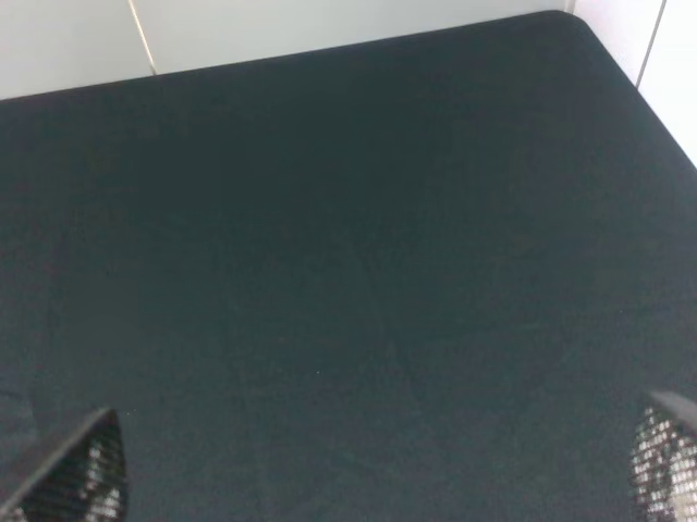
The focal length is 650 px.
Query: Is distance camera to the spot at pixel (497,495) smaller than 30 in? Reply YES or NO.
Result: YES.
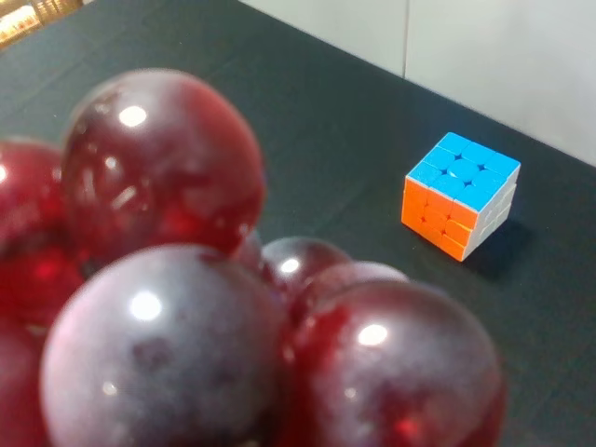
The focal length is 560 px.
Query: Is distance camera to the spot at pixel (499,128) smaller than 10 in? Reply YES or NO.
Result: NO.
